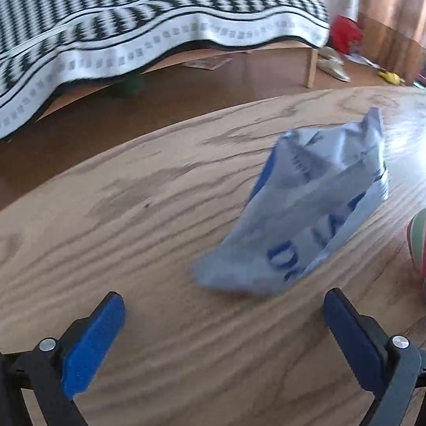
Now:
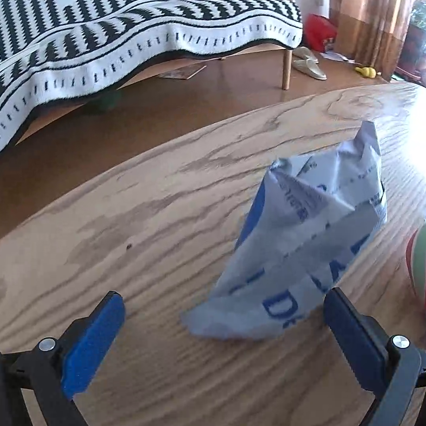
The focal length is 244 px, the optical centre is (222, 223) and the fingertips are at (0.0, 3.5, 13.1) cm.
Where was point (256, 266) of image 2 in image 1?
[263, 220]
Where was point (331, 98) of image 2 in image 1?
[348, 93]
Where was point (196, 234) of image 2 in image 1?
[211, 199]
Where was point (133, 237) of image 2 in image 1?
[151, 198]
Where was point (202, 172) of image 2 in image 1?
[220, 146]
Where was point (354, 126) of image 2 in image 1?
[364, 115]
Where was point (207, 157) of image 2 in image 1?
[226, 135]
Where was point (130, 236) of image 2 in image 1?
[149, 197]
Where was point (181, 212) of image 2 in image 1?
[198, 179]
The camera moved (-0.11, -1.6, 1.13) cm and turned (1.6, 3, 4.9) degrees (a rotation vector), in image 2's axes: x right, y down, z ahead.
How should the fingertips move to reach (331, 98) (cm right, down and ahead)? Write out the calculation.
Same point in image 1: (348, 93)
Lens distortion: too large to triangulate
Estimated depth ≈ 22.7 cm
Right of the camera ≈ 12.2 cm
Down from the camera ≈ -14.0 cm
Offset = (right, down, depth) - fingertips = (12.2, -14.0, 22.7) - (0.0, 3.5, 13.1) = (12.2, -17.5, 9.6) cm
Between the fingers? no
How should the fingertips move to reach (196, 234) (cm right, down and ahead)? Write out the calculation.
Same point in image 1: (211, 199)
Lens distortion: small
Without the rotation = (211, 199) rotated by (-1.6, -3, -4.9) degrees = (196, 207)
Parallax in y = 207 - 234 = -27 px
Pixels from centre = 207 - 223 = -16 px
Depth = (focal length × move down - pixels from centre × move ahead) / parallax = (244 × (-1.6) - (-16) × 1.13) / (-27) = (-390.4 - (-18.08)) / (-27) = -372.32 / (-27) = 13.8 cm
Right of the camera = (x - centre x) × depth / focal length = (196 - 222) × 13.8 / 244 = -1.5 cm
Down from the camera = (y - centre y) × depth / focal length = (234 - 223) × 13.8 / 244 = 0.6 cm
Offset = (right, down, depth) - fingertips = (-1.5, 0.6, 13.8) - (0.0, 3.5, 13.1) = (-1.5, -2.9, 0.7) cm
Between the fingers? no
